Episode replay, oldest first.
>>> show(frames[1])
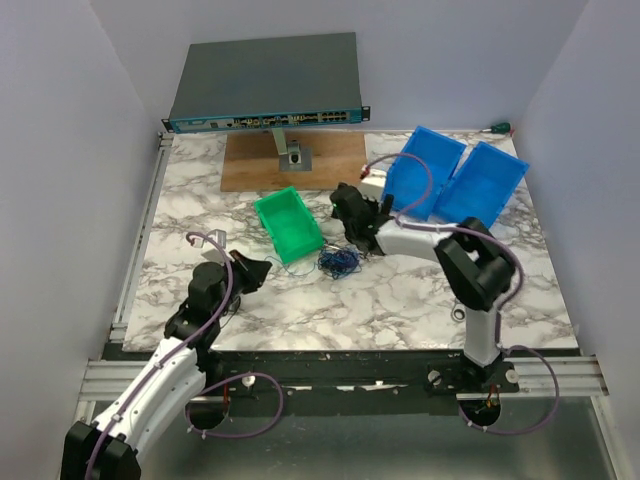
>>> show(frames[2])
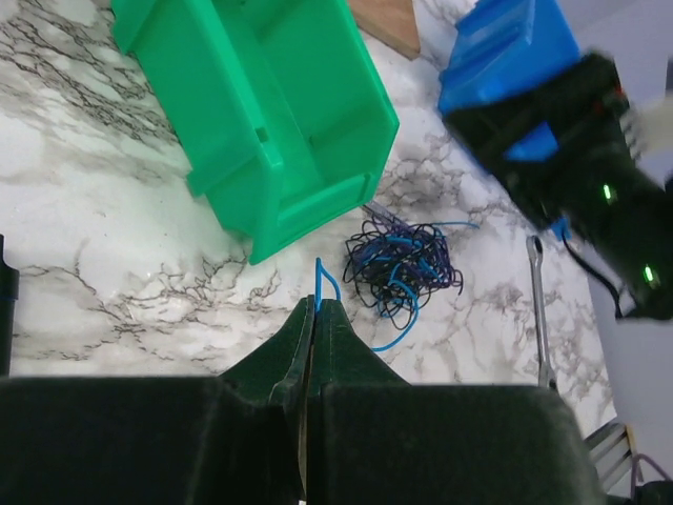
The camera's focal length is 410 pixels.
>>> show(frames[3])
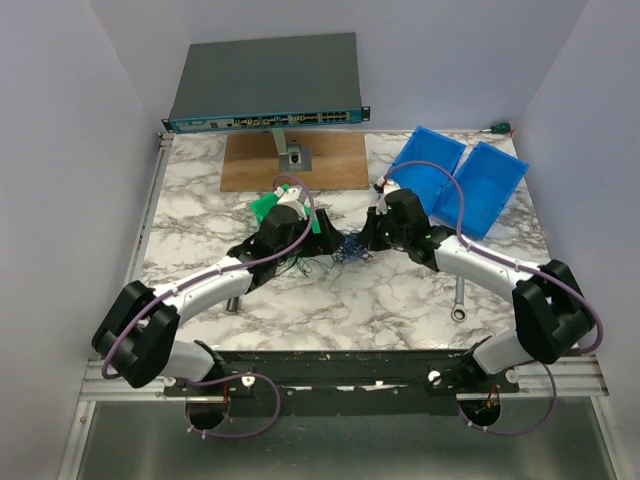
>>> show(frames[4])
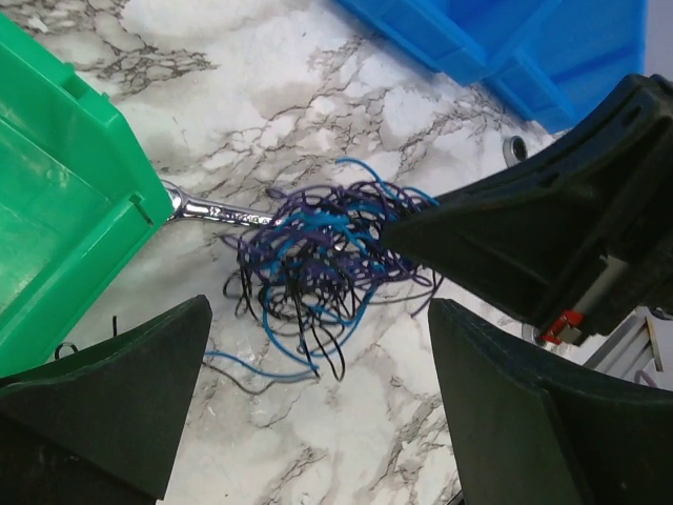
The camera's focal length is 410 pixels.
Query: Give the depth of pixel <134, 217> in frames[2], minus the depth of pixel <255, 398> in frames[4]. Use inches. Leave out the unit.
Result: -1.4
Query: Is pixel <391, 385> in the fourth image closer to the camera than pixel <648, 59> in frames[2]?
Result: Yes.
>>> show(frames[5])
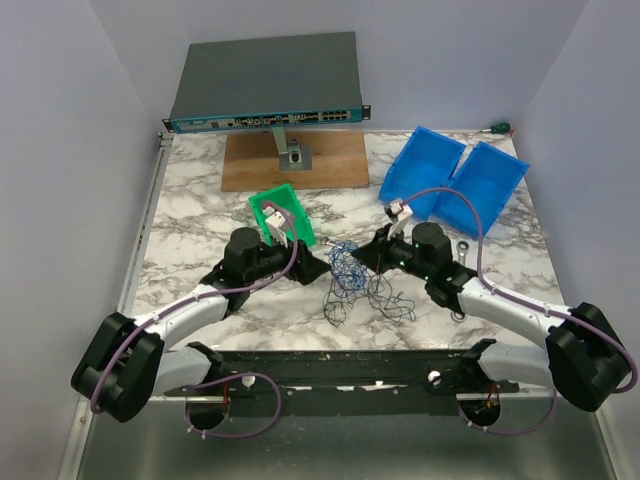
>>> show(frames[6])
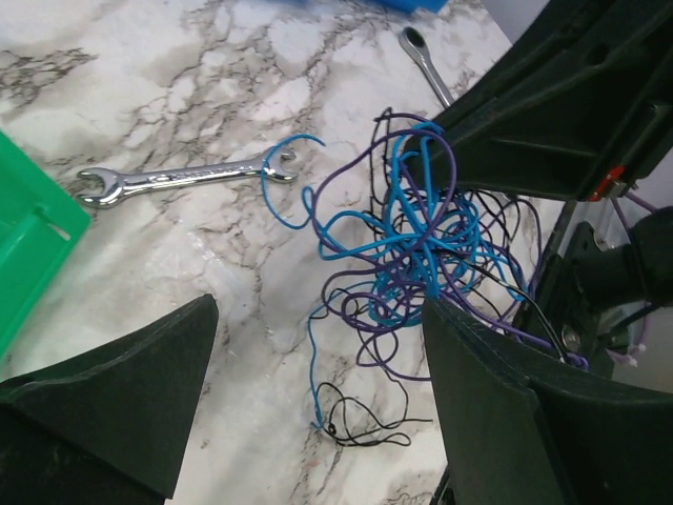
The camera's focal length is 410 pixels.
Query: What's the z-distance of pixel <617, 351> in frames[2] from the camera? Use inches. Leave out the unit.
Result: 28.6
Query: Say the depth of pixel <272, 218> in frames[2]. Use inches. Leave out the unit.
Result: 8.6
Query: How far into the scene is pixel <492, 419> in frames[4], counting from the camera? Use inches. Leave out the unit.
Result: 3.7
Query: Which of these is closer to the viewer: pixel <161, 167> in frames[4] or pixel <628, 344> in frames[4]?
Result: pixel <161, 167> in frames[4]
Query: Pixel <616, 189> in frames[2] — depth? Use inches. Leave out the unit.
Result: 10.2
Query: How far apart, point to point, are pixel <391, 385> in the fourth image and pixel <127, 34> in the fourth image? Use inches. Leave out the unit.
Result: 11.6
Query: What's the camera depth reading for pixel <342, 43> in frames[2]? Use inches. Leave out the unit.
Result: 10.1
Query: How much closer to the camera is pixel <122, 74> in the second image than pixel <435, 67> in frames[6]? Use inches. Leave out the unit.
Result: 9.7
